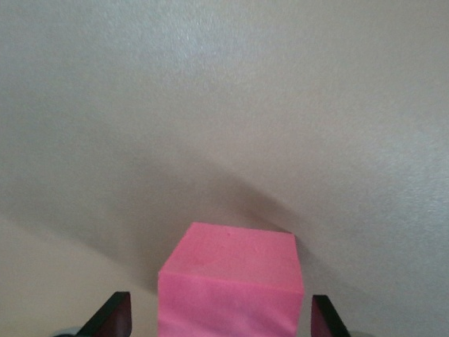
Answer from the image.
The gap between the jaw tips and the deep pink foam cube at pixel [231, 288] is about 1.9 inches.
